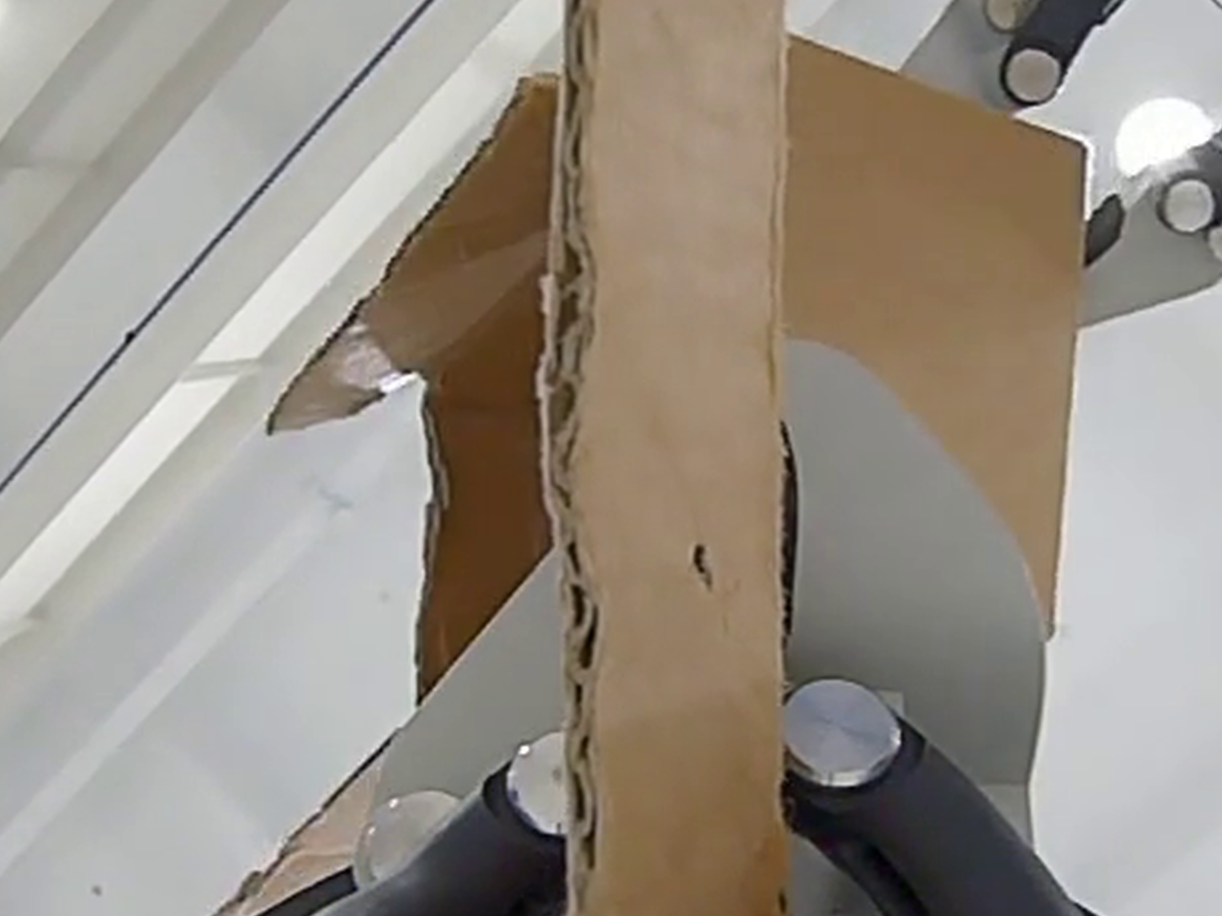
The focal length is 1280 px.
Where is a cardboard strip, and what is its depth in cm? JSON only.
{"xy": [668, 126], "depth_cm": 8.4}
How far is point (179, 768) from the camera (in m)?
4.831
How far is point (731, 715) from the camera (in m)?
0.085
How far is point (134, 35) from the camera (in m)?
3.630
